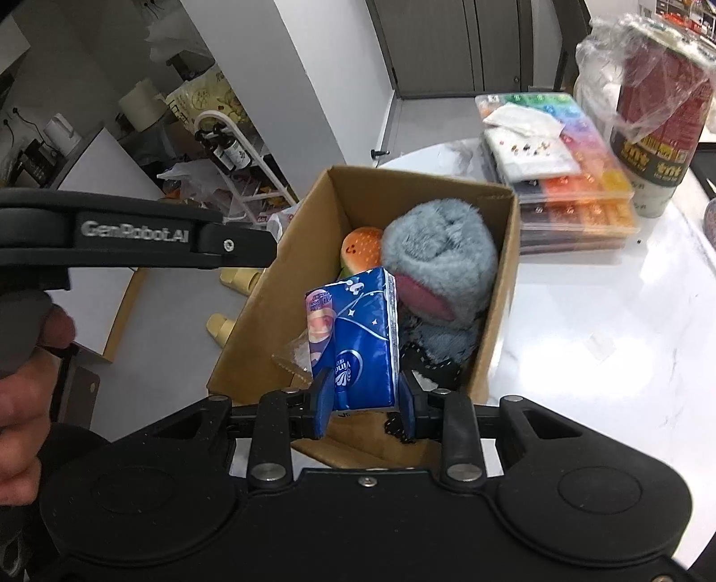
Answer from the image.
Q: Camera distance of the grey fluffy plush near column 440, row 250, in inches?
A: about 8.8 inches
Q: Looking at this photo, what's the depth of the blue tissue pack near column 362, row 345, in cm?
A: about 14.3 centimetres
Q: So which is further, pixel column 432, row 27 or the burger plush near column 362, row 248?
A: pixel column 432, row 27
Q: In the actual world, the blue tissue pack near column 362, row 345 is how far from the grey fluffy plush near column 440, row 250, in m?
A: about 0.110 metres
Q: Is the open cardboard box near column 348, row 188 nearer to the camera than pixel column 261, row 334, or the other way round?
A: pixel column 261, row 334
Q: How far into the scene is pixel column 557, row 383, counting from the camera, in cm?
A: about 23.0 centimetres
